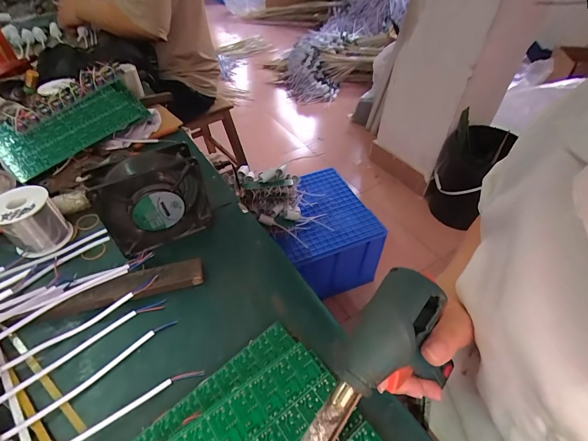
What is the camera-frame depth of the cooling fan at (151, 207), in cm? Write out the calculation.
Edges: (100, 220), (203, 177)
Real span parallel to the image plane ≈ 13.8 cm
Span in pixels = √((203 − 100)² + (220 − 177)²) = 112 px
Focal length ≈ 320 px
Depth = focal length × real span ÷ span in pixels = 320 × 13.8 ÷ 112 = 39.4 cm
